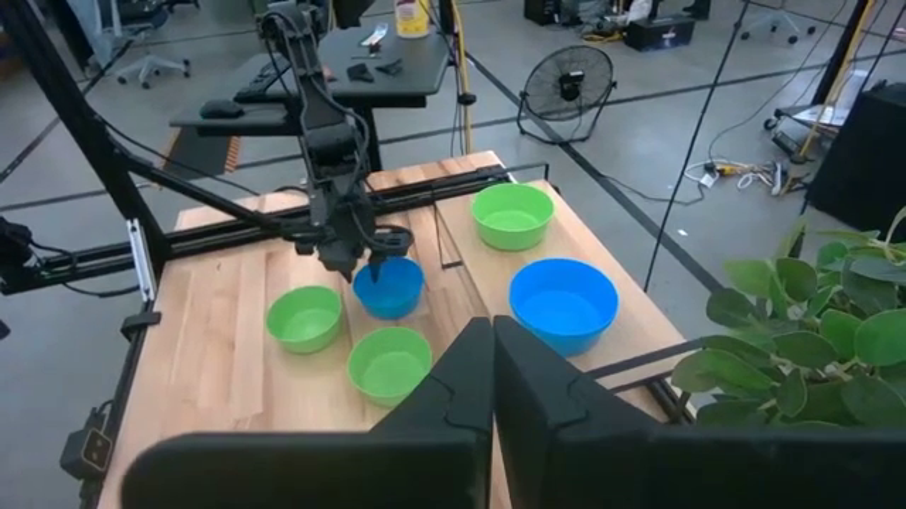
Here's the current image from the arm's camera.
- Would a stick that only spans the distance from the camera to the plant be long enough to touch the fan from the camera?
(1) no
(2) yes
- (1)
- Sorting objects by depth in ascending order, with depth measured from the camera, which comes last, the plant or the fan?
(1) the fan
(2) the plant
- (1)
